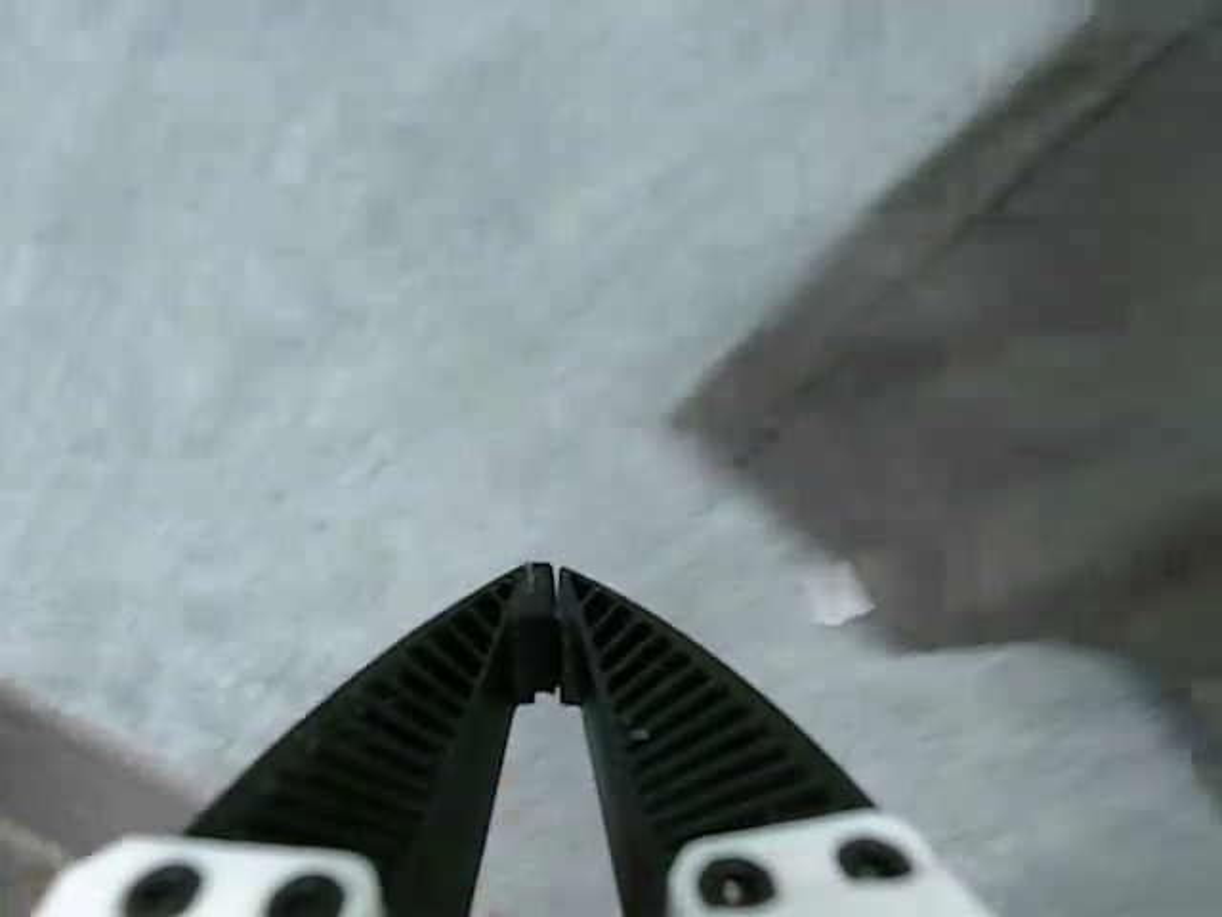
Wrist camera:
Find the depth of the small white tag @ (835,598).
0.237 m.
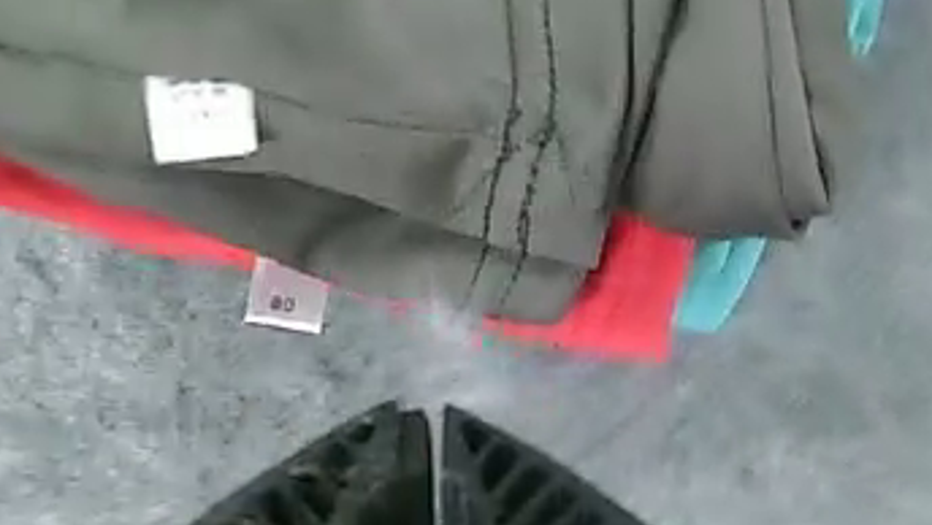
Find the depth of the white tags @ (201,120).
0.187 m.
